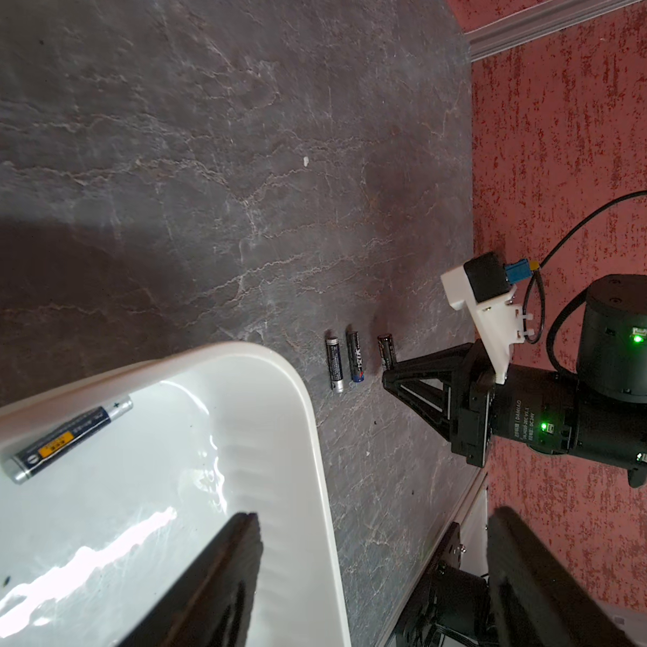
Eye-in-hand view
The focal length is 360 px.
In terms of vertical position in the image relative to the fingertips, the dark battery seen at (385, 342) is further up.
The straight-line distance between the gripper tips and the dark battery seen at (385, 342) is 27.8 centimeters.
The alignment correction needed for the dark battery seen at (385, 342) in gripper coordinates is 1.3 centimeters to the right and 9.8 centimeters down.
